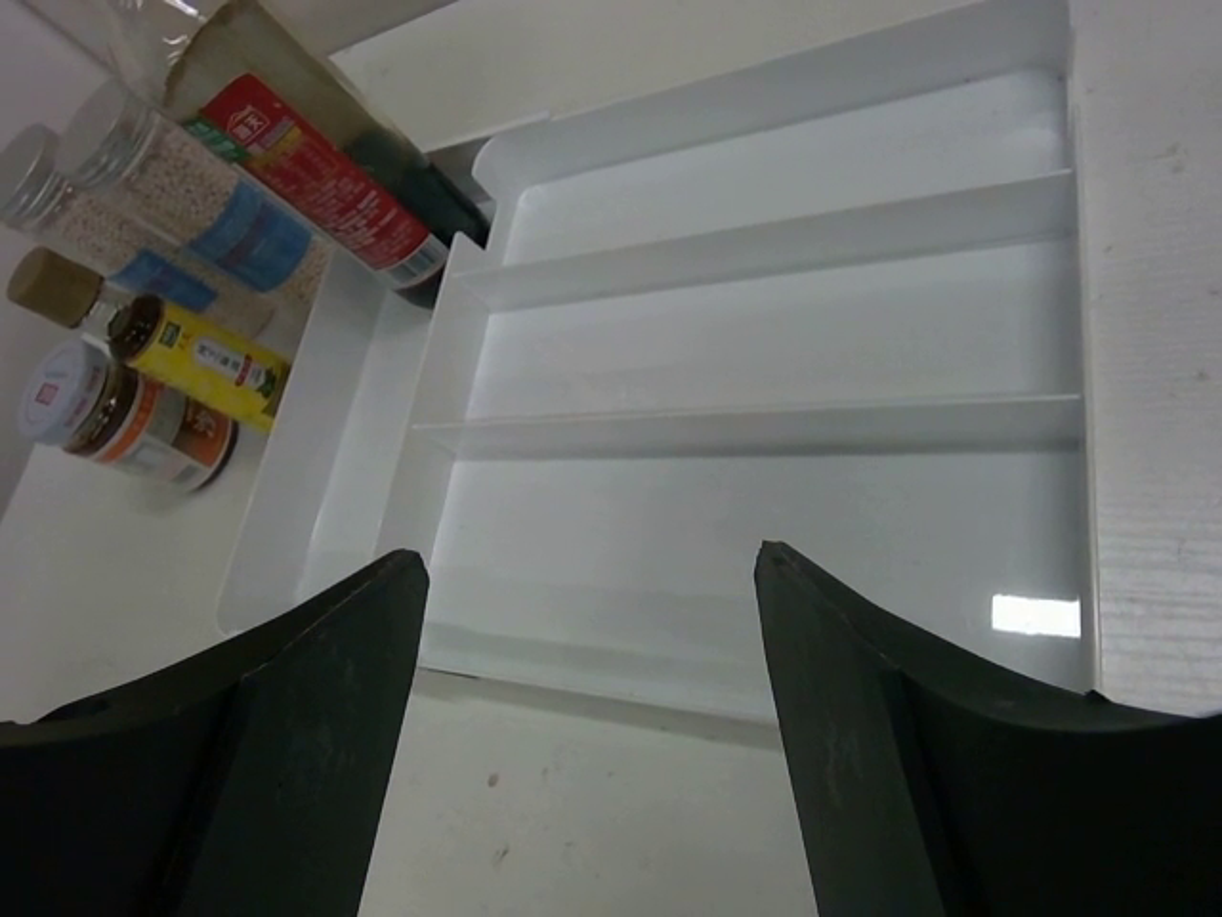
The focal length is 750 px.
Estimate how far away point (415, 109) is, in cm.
50.4
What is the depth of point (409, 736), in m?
0.325
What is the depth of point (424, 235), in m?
0.366
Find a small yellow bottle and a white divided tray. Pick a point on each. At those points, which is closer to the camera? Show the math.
Small yellow bottle: pixel (218, 367), depth ≈ 38.1 cm
White divided tray: pixel (766, 304), depth ≈ 31.2 cm
Depths: 31.2 < 38.1
Closer to the camera: white divided tray
